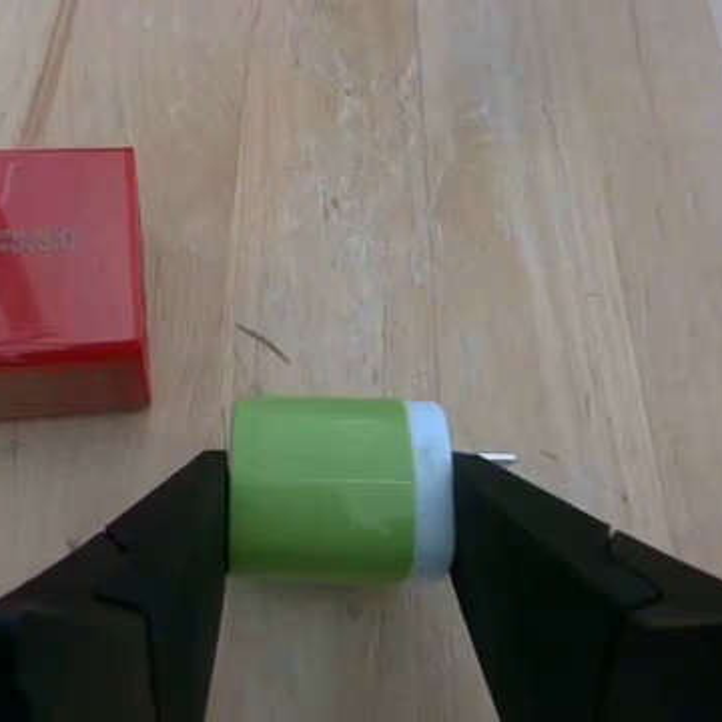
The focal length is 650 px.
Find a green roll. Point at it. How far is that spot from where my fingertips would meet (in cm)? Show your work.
Where the fingertips would meet: pixel (333, 477), depth ≈ 10.9 cm
Green roll: pixel (339, 460), depth ≈ 10.1 cm
Forward = object depth - fingertip depth = 10.1 - 10.9 = -0.8 cm
Right of the fingertips ≈ 0.0 cm
Down from the fingertips ≈ -0.4 cm
Distance = sqrt(forward^2 + right^2 + down^2) = sqrt((-0.8)^2 + 0.0^2 + (-0.4)^2) = 0.9 cm
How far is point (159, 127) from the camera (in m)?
0.157
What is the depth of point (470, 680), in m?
0.115
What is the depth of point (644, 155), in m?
0.170
